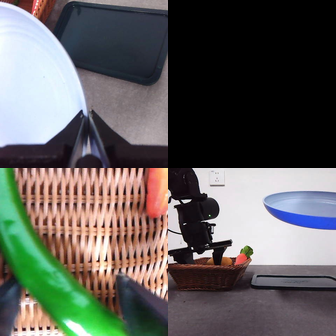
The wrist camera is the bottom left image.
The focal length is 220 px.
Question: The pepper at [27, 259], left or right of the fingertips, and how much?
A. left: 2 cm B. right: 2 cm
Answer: A

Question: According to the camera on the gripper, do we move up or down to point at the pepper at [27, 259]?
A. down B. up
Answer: B

